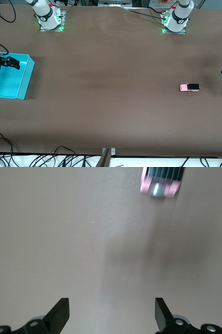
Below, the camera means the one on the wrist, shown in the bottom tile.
vertical offset, wrist-cam image, gripper line to the toy at pixel (164, 173) -> up: 14.2 cm
Distance the end effector must still advance to draw level with the toy at pixel (164, 173)? -> approx. 1.3 cm
